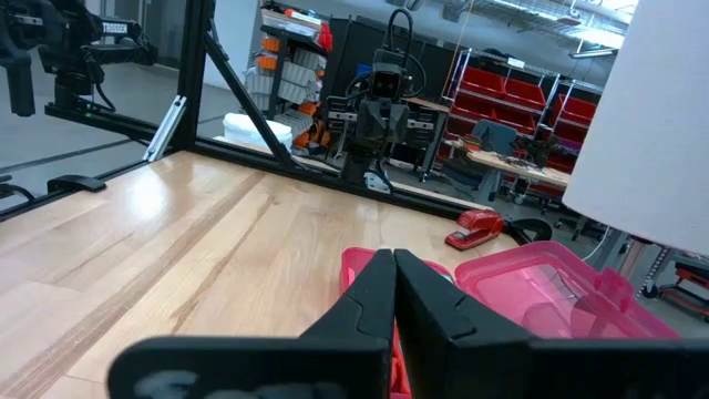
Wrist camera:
**Let me check the distance from the point at (500,149) to the point at (465,20). (Unit: feet) Round it. Format: JSON**
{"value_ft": 7}

**How far is the point at (493,94) beyond the point at (340,212) as seen from the camera, in feet? Round it. Format: JSON**
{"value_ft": 11}

**Distance of the point at (624,317) from the lens, in feet? Round it. Format: JSON**
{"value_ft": 1}

**What depth does the camera see the point at (585,112) at, in feet? Round it. Format: JSON**
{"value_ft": 13}

**Relative to the camera, is the point at (568,68) farther off than the point at (500,149)? Format: JSON**
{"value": true}

**How far away from the viewer does the point at (465,20) sit, in feet? Round it. Format: JSON**
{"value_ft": 14}

